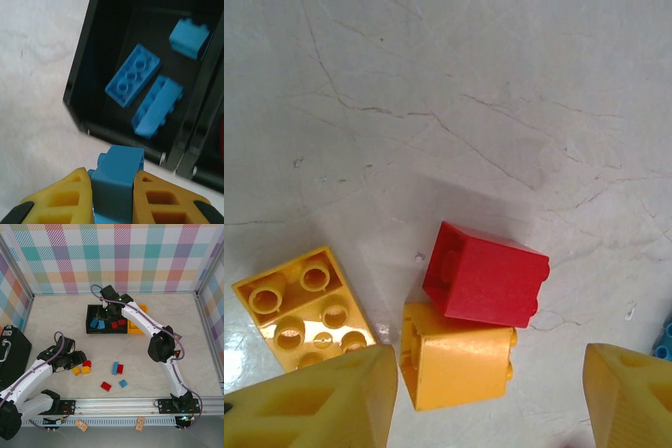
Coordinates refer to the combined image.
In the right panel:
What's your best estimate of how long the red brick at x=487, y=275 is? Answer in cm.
4.8
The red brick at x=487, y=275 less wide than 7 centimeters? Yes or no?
yes
